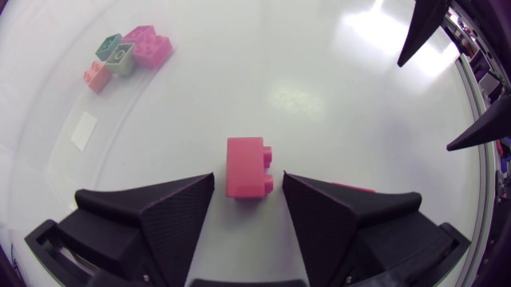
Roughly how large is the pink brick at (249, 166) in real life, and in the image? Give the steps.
Real size ~ 3.0 cm
Edges: (249, 137), (249, 197)
Size in pixels = 197 - 137 = 60 px
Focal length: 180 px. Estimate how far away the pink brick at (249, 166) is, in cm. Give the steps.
Depth = focal length * real size / size in pixels = 180 * 3.0 / 60 = 9.0 cm
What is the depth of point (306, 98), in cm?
14.1
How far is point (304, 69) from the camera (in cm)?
15.4
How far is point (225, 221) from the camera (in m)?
0.108
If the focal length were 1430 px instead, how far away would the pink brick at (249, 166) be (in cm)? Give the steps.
Depth = focal length * real size / size in pixels = 1430 * 3.0 / 60 = 71.5 cm
